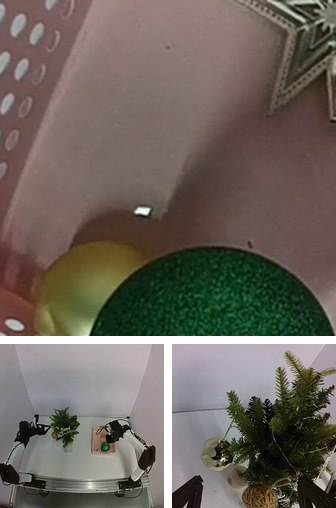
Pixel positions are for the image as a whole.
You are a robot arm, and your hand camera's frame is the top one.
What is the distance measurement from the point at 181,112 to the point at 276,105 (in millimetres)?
40

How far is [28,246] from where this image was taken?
0.255 m

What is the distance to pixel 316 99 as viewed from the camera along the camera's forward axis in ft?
0.750

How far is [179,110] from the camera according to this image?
0.239m

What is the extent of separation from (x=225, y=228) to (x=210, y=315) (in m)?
0.107

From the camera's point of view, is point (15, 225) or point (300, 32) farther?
point (15, 225)

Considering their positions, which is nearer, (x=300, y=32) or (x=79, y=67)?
(x=300, y=32)

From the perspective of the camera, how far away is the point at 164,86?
0.240m

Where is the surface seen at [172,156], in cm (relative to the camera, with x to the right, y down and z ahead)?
(0.2, -0.5, 24.1)

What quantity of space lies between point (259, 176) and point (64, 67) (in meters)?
0.098

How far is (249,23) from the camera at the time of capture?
23.2 cm

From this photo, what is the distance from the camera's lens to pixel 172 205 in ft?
0.793

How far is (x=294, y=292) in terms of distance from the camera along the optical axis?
5.56 inches

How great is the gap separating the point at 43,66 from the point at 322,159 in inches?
4.83

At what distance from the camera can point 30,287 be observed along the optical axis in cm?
25.5

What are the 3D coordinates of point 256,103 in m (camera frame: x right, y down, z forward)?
(0.037, -0.027, 0.233)
